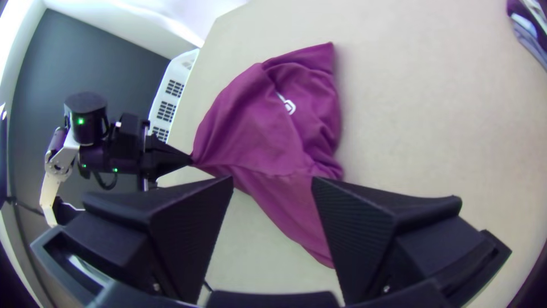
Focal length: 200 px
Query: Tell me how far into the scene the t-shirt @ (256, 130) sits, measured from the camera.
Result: 26.3 cm
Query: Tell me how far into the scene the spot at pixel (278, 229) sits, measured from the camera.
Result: 26.8 cm
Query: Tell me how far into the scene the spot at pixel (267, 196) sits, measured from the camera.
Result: 24.9 cm
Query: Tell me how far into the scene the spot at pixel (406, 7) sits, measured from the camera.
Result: 20.9 cm
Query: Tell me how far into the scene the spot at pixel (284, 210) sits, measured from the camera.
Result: 23.0 cm
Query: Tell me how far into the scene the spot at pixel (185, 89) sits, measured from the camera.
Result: 64.6 cm
